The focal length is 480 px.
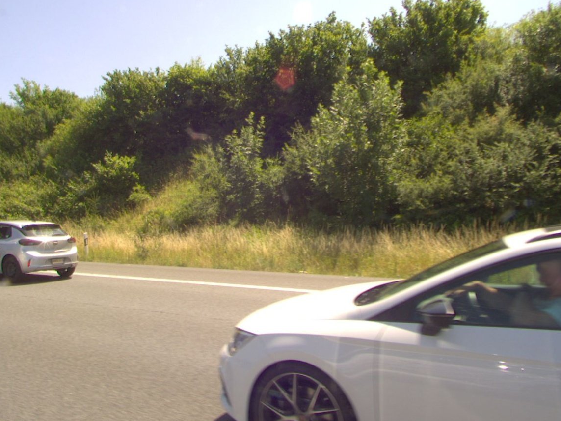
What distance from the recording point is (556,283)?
107 inches

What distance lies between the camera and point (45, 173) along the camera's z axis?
31.5 meters

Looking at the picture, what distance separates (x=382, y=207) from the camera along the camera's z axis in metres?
16.8

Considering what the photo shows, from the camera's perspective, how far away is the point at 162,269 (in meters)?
14.0

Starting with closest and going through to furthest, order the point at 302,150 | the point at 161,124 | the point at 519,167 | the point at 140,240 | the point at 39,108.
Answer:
1. the point at 519,167
2. the point at 140,240
3. the point at 302,150
4. the point at 161,124
5. the point at 39,108

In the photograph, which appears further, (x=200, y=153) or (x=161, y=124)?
(x=161, y=124)

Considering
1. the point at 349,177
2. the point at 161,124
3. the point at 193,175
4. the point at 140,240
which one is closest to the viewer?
the point at 349,177

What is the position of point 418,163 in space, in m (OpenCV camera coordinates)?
(4.98, -1.64, 18.02)

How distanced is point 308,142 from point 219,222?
5376 millimetres

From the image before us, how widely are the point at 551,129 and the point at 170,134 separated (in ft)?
67.3

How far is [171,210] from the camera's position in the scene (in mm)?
21727

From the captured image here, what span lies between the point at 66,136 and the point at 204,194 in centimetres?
1678

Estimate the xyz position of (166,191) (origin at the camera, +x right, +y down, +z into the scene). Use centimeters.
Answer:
(-619, -99, 2571)

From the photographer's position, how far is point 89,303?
8.32 m

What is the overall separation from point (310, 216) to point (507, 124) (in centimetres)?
701

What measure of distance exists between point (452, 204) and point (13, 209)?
23.7 meters

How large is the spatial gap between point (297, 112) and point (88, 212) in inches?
460

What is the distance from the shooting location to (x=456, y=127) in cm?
1847

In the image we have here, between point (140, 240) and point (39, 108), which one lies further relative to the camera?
point (39, 108)

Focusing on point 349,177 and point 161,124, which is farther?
point 161,124

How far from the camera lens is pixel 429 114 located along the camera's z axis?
797 inches

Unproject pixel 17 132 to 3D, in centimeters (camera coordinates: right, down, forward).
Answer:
(-2019, -578, 3560)

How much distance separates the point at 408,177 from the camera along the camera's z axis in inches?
723
